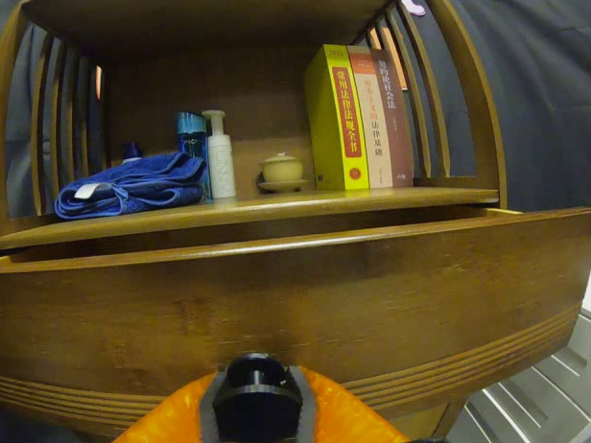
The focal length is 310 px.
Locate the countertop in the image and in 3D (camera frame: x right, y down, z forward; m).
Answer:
(249, 210), at (-0.037, -0.010, 0.252)

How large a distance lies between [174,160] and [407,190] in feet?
0.990

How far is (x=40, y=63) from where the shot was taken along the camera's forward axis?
0.281 m

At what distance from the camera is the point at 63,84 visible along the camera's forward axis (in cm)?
36.8

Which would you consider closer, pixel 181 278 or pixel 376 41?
pixel 181 278

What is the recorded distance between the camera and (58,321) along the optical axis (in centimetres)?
12.7

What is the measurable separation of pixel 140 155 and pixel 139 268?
484 millimetres

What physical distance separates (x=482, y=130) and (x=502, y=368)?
0.266 m

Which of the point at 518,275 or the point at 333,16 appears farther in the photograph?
the point at 333,16

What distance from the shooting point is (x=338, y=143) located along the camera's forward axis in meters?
0.452

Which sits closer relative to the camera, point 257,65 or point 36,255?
point 36,255

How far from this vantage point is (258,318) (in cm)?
14.5

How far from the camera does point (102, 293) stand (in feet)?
0.427

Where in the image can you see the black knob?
[257, 398]

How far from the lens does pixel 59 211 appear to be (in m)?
0.325

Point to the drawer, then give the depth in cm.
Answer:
(249,312), 14.4 cm

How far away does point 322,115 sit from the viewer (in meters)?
0.499

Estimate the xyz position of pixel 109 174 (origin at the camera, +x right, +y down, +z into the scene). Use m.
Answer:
(-0.235, -0.074, 0.350)

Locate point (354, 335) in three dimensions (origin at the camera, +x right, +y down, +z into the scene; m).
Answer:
(0.033, 0.068, 0.154)

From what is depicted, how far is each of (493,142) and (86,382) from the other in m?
0.417
